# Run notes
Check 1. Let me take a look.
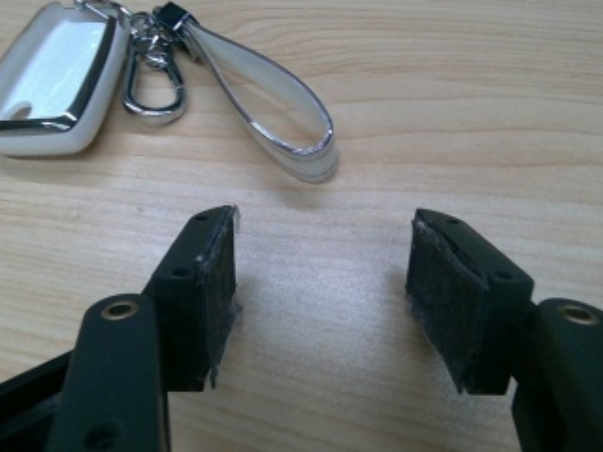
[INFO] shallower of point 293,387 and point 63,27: point 293,387
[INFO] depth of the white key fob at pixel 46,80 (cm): 13.4
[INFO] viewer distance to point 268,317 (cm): 10.7
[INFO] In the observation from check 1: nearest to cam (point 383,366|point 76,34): point 383,366
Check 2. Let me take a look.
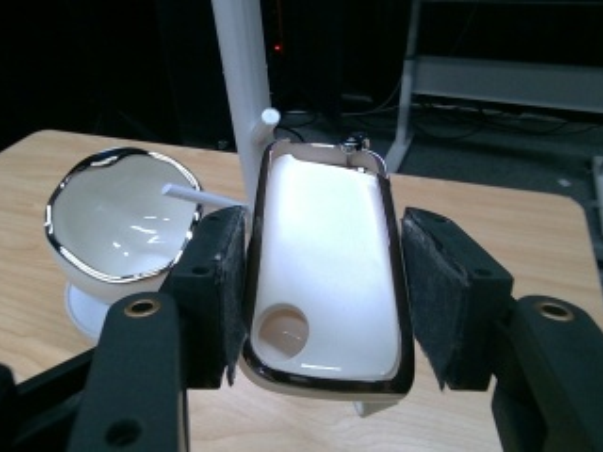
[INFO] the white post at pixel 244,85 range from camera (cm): 18.0
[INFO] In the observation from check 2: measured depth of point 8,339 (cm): 35.2
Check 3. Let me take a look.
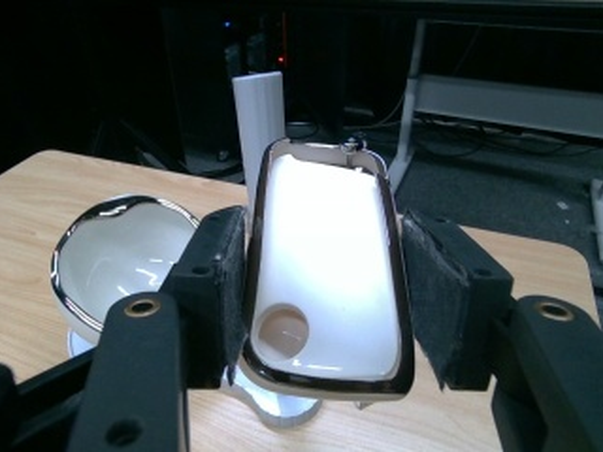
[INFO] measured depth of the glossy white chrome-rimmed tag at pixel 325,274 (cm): 8.7
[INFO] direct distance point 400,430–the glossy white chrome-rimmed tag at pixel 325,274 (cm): 27.2
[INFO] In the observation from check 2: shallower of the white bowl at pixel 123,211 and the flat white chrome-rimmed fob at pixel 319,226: flat white chrome-rimmed fob
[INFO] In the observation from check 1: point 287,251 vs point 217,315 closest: point 217,315
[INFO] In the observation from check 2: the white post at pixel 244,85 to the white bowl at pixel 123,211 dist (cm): 24.8
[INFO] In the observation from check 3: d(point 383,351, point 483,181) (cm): 177.8
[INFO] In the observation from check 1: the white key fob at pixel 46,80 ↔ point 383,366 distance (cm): 13.8
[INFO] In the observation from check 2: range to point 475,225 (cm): 42.5
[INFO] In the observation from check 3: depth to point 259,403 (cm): 31.2
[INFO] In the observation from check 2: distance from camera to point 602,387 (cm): 5.1
